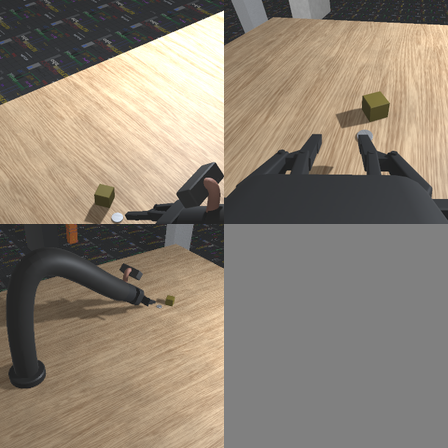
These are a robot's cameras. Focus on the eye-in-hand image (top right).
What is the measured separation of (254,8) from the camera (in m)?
1.23

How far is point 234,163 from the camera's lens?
0.20 m

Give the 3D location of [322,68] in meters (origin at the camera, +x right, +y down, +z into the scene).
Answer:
(-0.023, -0.078, 0.326)

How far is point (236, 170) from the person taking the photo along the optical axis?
7.58 inches

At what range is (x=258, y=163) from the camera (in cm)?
19.6

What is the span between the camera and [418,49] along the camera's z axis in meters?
0.35

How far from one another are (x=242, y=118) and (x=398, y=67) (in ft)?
0.84

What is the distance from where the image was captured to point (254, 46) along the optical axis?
1.370 feet

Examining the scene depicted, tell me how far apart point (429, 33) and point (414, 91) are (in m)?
0.23

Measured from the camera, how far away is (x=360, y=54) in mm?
355

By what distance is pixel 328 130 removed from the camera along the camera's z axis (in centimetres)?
22.0

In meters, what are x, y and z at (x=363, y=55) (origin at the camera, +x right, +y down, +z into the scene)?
(0.055, -0.111, 0.351)

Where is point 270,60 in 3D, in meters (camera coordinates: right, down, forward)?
(-0.127, -0.102, 0.364)

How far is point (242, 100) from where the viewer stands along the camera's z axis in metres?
0.28
